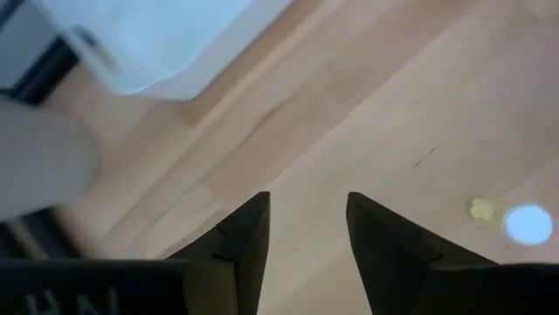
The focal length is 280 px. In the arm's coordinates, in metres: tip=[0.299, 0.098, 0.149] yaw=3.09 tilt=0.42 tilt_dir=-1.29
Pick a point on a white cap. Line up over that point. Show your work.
White cap: at (527, 220)
Where the gripper would land: (317, 188)
Offset right in the picture ~ 0.139 m
Offset up in the picture ~ -0.017 m
Picture right, in the arm's axes = (cos(yaw), sin(yaw)) = (cos(3.09), sin(3.09)) = (-0.999, 0.052)
Picture up, in the arm's axes = (-sin(yaw), cos(yaw)) = (-0.052, -0.999)
Move = offset right * picture right + offset up * picture up = 0.139 * (-0.999, 0.052) + (-0.017) * (-0.052, -0.999) = (-0.138, 0.024) m
New position = tip + move = (0.299, 0.098) + (-0.138, 0.024) = (0.161, 0.122) m
Length of the move = sqrt((-0.138)**2 + 0.024**2) = 0.140 m
Lined up already (within 0.02 m)? 0.140 >= 0.02, so no
